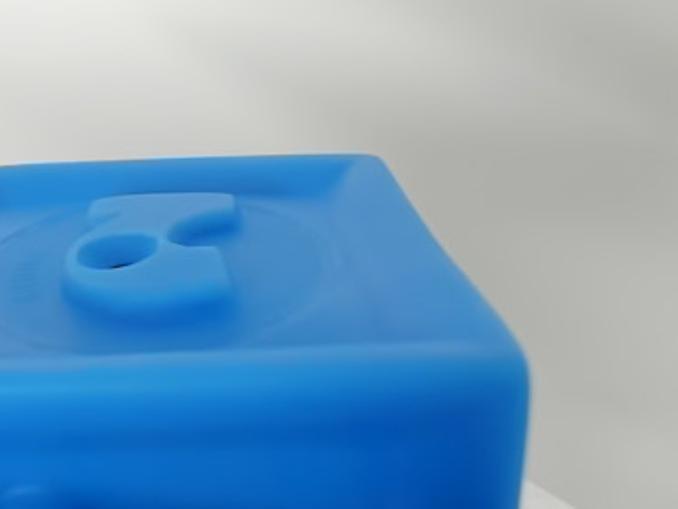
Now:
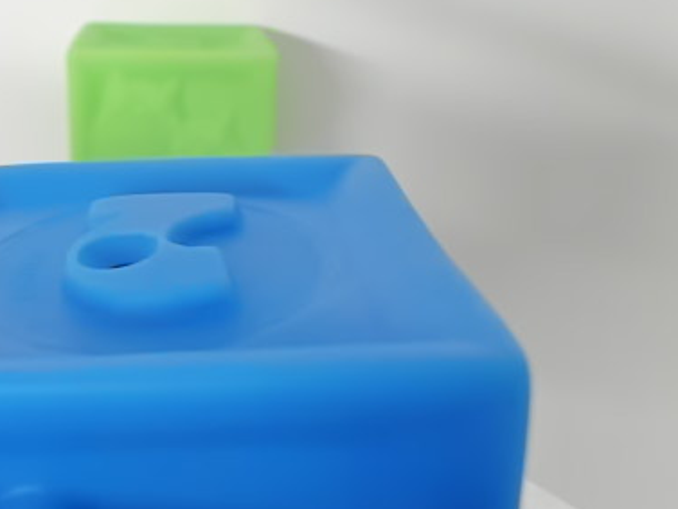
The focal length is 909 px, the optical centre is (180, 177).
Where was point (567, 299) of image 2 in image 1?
out of view
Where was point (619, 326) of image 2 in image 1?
out of view
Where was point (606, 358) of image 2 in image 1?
out of view
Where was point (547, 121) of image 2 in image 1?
out of view
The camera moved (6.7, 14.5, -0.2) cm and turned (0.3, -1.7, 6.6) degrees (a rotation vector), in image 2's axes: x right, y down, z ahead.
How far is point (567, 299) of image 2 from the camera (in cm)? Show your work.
Same point in image 1: out of view, so can't triangulate
Depth by eye ~ 30.3 cm
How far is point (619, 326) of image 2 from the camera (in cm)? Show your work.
Same point in image 1: out of view, so can't triangulate
Depth by eye ~ 30.5 cm
